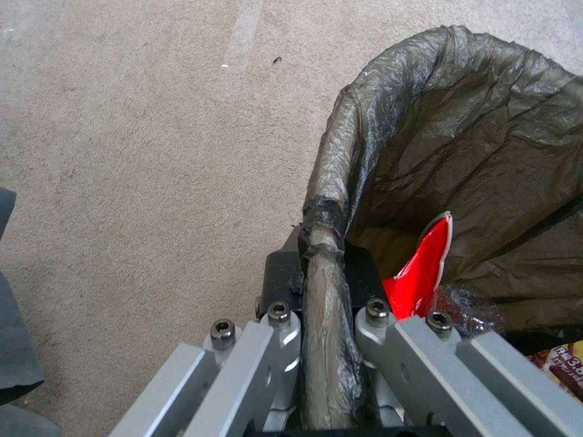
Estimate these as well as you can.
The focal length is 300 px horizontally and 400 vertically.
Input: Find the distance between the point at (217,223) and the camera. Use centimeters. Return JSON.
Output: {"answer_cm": 43.8}
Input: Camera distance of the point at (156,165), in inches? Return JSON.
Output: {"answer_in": 18.4}
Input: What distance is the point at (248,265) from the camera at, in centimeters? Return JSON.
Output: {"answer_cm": 41.8}
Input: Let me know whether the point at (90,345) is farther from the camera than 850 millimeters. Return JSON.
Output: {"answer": false}
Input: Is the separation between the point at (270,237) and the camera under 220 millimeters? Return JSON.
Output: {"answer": false}
